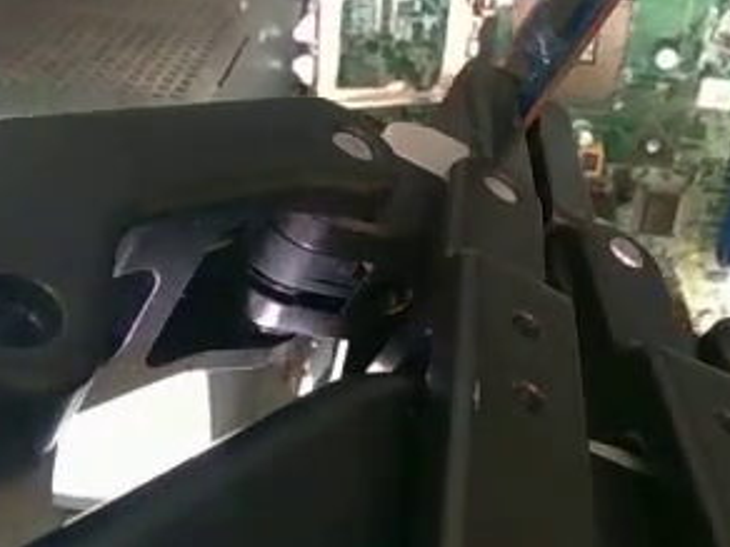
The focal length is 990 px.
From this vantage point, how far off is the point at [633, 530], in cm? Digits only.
8
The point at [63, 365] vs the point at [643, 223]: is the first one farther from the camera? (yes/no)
No
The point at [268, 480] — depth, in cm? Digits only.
8
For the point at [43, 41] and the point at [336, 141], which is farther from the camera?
point at [43, 41]
